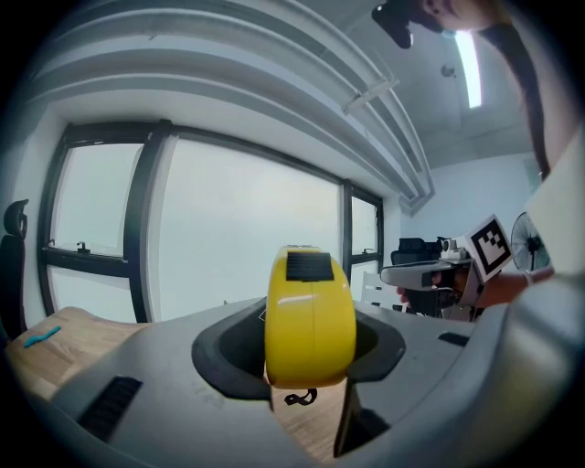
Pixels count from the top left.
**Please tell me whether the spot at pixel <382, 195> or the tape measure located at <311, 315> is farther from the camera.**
spot at pixel <382, 195>

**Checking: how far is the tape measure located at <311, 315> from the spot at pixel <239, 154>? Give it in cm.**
109.6

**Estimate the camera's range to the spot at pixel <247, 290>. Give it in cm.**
89.0

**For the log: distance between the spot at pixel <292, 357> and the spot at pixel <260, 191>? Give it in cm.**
101.0

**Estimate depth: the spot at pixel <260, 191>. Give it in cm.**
96.7

